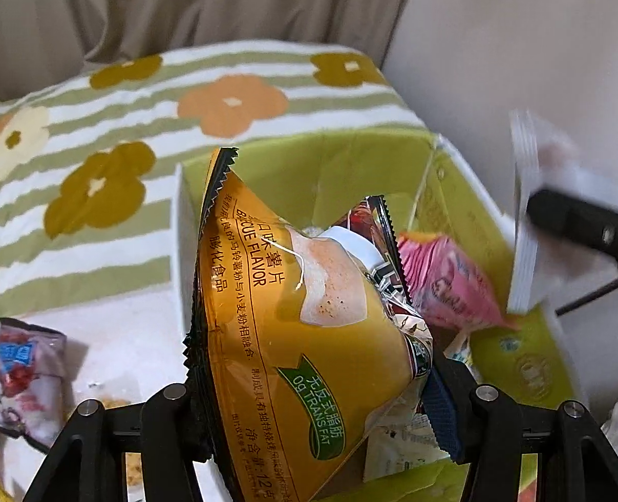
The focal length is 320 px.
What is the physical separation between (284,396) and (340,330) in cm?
2.1

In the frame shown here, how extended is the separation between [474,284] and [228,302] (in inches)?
7.80

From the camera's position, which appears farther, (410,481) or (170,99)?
(170,99)

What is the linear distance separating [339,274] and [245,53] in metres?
1.055

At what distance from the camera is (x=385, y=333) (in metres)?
0.078

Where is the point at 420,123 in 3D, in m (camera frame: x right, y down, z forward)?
(0.308, -0.361, 0.799)

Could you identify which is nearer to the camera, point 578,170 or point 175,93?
point 578,170

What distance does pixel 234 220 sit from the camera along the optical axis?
0.258 ft

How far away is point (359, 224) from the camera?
0.422 feet

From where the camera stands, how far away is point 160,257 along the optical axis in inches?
20.42

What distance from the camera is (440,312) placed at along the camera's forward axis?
0.709 ft

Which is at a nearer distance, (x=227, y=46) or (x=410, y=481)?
(x=410, y=481)

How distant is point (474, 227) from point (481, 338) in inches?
4.28

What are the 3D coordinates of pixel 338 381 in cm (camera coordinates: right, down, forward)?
(0.7, 3.2, 7.2)

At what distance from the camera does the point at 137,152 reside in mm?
638

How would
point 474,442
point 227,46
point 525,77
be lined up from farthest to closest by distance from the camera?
1. point 227,46
2. point 525,77
3. point 474,442

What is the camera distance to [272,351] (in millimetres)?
71

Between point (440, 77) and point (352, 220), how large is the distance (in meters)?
1.065

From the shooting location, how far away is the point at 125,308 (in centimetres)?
29.0

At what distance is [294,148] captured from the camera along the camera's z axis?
0.263 metres

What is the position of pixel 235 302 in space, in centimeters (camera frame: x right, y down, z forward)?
(-1.7, 1.2, 7.3)

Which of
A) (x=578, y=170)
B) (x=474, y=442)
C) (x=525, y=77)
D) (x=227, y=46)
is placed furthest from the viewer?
(x=227, y=46)

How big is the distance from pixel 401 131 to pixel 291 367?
0.274 m
